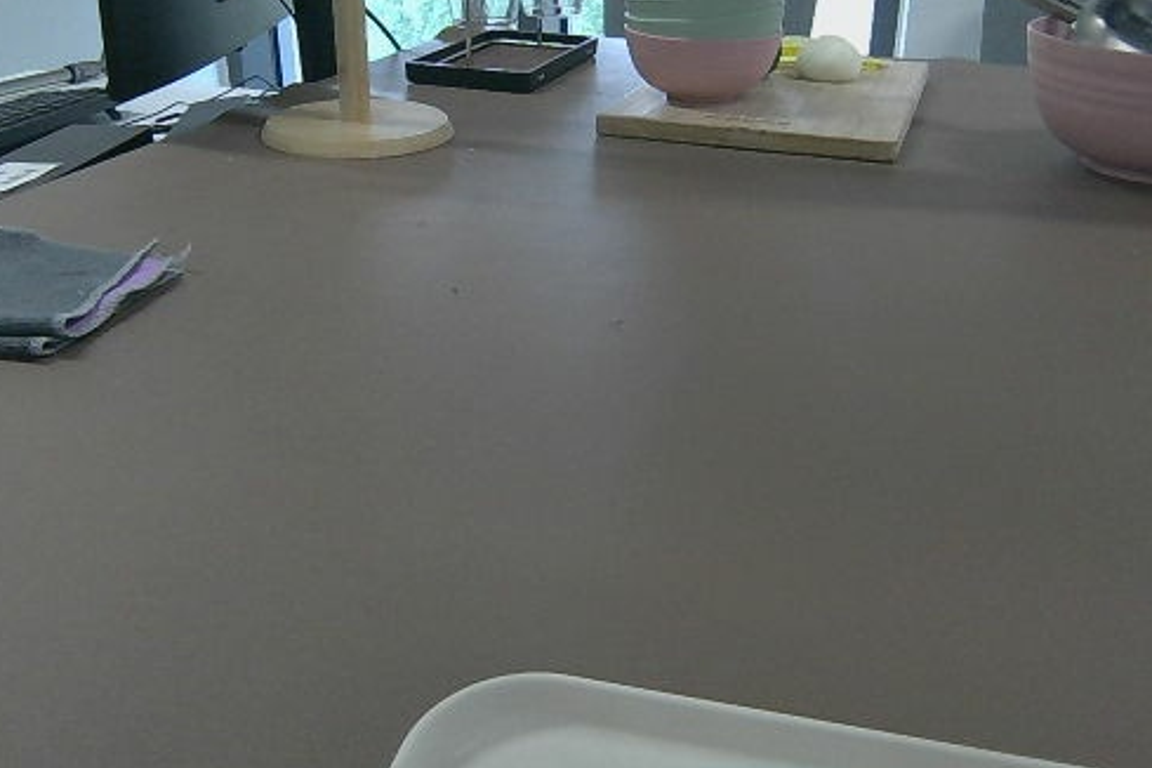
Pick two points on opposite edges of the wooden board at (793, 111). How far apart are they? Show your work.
Physical span ≈ 25.6 cm
Opposite edges: (599, 111), (912, 111)
Span in the image = 912 − 599 = 313 px
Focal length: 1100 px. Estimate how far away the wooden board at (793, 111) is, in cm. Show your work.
Depth = focal length × physical span / span in the image = 1100 × 25.6 / 313 = 90.0 cm
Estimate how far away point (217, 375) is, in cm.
48.2
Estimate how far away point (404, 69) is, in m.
1.044
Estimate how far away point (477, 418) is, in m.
0.450
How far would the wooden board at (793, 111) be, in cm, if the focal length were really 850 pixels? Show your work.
Depth = focal length × physical span / span in the image = 850 × 25.6 / 313 = 69.5 cm
